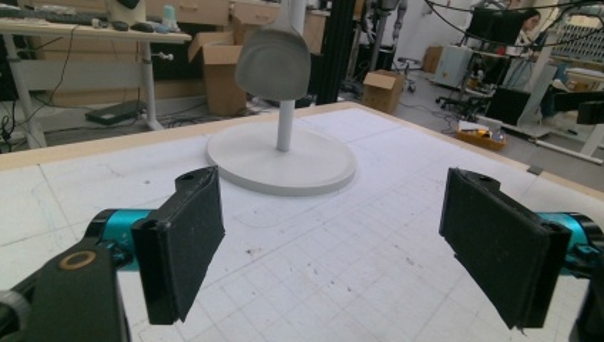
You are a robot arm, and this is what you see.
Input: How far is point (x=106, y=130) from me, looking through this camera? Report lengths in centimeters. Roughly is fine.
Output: ~194 centimeters
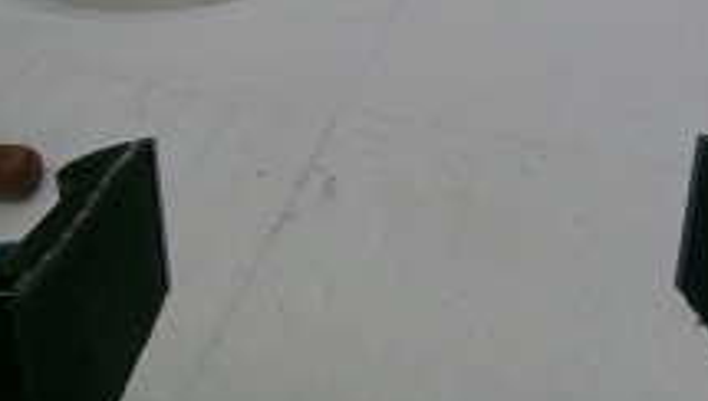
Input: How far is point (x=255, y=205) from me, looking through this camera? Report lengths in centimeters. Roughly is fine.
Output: ~24 centimeters
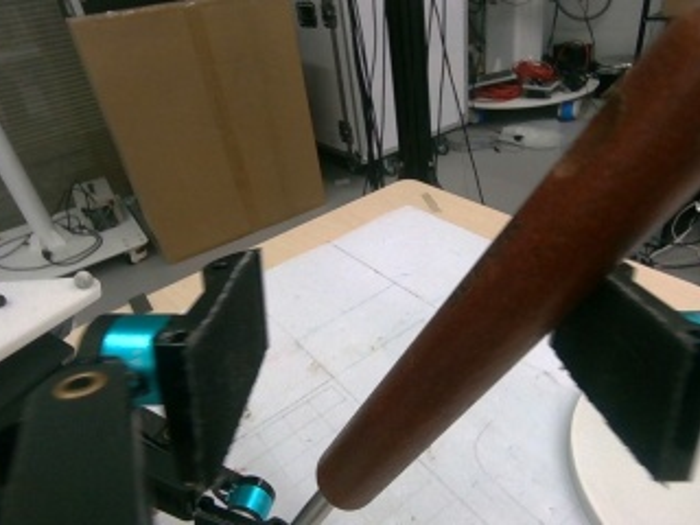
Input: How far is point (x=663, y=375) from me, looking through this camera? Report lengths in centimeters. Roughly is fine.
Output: ~7 centimeters
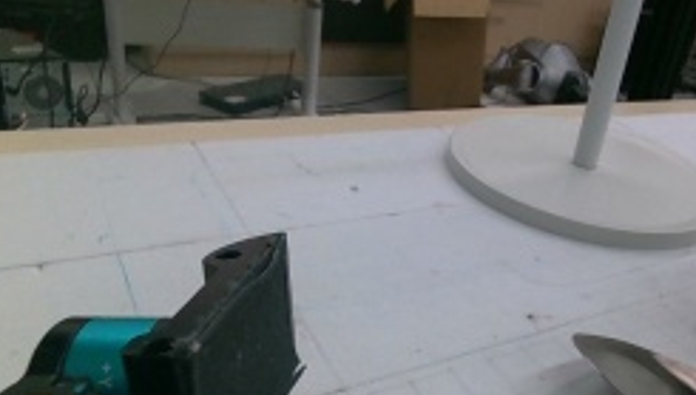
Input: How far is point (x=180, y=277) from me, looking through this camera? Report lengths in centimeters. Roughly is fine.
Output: ~31 centimeters
